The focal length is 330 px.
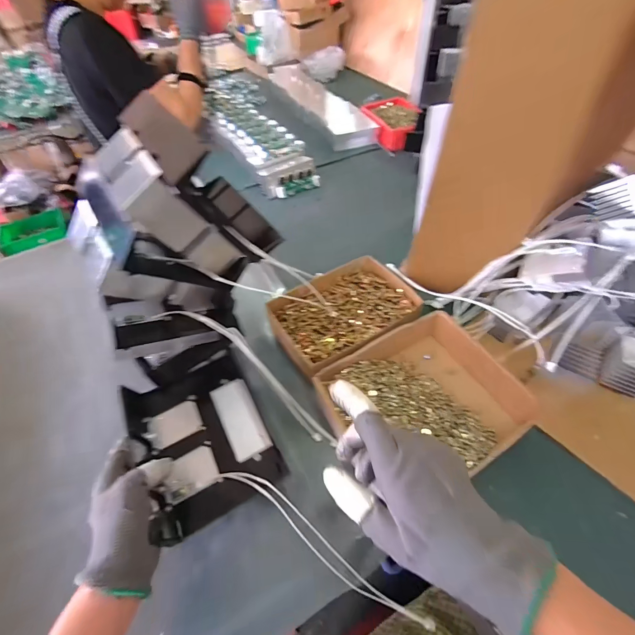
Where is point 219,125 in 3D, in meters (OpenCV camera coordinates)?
(-0.276, -0.540, 0.930)

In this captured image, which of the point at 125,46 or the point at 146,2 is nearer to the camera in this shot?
the point at 125,46

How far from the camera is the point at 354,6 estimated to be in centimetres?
136.3

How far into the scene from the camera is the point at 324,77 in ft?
4.42

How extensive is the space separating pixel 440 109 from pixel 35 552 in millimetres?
685

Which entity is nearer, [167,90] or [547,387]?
[547,387]

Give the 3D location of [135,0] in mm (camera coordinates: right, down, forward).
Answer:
(-975, -1701, 1780)

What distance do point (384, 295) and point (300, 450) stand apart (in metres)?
0.27

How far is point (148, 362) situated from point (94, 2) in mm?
945

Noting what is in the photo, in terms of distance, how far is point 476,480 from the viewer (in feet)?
1.26

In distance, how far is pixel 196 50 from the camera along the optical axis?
920 millimetres

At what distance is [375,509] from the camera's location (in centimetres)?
21.5

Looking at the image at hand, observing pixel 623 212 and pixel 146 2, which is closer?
pixel 623 212

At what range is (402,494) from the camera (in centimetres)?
20.7

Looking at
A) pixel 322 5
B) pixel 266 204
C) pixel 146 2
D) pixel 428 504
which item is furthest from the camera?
pixel 146 2

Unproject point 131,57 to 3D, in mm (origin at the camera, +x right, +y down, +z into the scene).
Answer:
(-476, -665, 849)

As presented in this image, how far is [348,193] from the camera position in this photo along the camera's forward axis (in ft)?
2.67

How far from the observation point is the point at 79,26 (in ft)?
2.50

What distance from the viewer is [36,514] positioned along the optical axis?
408mm

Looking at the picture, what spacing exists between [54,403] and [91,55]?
0.80 metres

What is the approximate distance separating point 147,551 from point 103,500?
0.06 metres

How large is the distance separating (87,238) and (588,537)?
63.0cm

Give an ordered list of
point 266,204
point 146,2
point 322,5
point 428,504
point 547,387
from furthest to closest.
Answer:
point 146,2 > point 322,5 > point 266,204 > point 547,387 > point 428,504
